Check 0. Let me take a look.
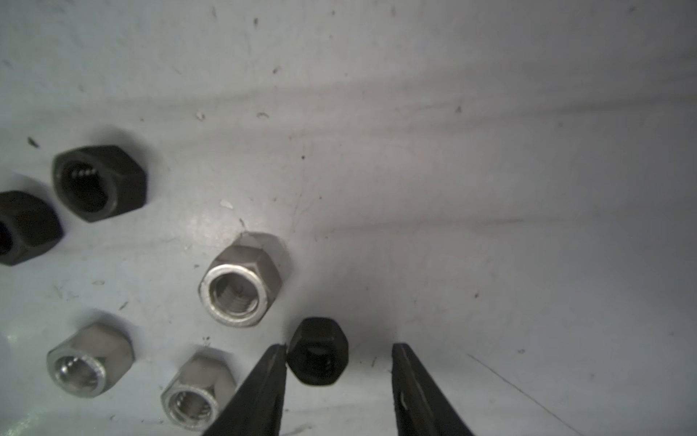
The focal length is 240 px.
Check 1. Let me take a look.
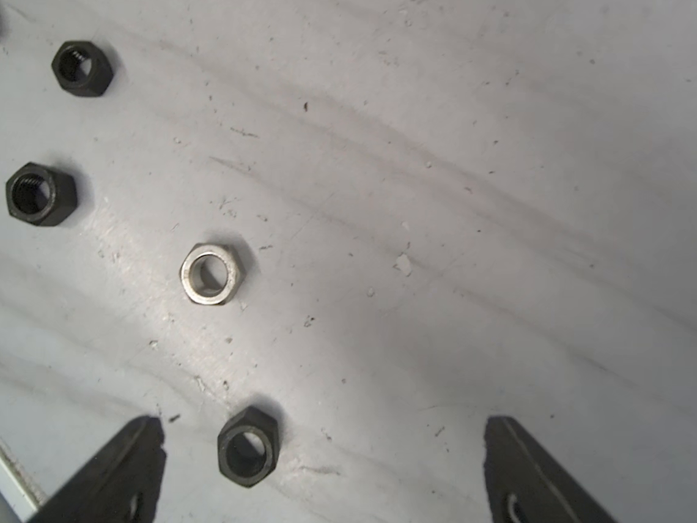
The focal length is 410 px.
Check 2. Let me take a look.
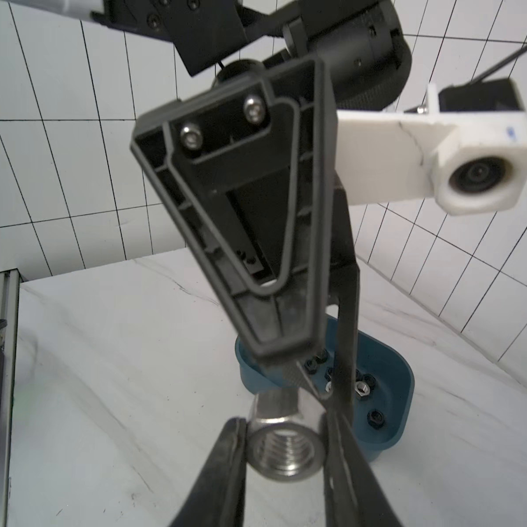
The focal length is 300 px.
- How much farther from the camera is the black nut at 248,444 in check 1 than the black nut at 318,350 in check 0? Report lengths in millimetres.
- 79 millimetres.
